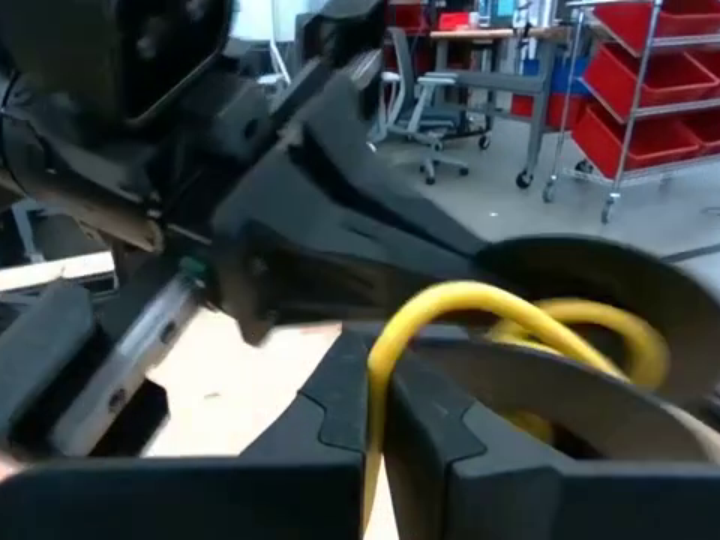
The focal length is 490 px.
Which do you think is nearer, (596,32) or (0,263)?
(0,263)

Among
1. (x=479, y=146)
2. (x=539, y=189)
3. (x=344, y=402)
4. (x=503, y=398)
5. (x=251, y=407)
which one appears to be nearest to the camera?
(x=344, y=402)

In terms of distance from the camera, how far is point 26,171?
5.52 inches

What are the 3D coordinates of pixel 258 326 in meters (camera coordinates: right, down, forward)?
(-0.029, 0.016, 0.138)

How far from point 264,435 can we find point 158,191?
0.272 ft

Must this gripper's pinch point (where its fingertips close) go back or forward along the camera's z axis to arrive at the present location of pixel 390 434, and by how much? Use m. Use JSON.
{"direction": "back", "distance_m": 0.023}

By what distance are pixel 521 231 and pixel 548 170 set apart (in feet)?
2.959

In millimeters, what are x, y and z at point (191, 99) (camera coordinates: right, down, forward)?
(-46, -46, 129)

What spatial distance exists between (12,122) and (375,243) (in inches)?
4.40

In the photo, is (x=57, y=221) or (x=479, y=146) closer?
(x=57, y=221)

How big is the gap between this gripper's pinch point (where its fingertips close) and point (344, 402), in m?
0.037

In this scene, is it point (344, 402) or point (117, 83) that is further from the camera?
point (117, 83)

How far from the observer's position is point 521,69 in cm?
330.8

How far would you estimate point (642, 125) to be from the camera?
2760 millimetres

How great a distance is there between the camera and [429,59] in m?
3.713

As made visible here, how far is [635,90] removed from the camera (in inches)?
99.98

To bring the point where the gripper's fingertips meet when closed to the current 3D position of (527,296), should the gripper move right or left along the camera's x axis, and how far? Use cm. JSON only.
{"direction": "right", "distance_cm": 3.8}

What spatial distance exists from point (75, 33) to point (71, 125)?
0.029 metres

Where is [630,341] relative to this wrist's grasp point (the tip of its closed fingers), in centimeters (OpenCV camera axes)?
(5.7, -0.3, 0.2)

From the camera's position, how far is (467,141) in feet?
13.759

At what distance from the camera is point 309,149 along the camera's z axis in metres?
0.132

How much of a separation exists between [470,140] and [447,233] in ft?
14.074

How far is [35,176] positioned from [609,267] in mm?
158

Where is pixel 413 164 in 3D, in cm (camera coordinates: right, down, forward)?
(38.9, -78.7, 365.1)

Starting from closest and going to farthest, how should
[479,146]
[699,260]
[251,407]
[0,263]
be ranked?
[251,407] → [0,263] → [699,260] → [479,146]

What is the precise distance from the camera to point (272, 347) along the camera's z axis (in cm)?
44.4

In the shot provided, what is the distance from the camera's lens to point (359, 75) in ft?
0.584
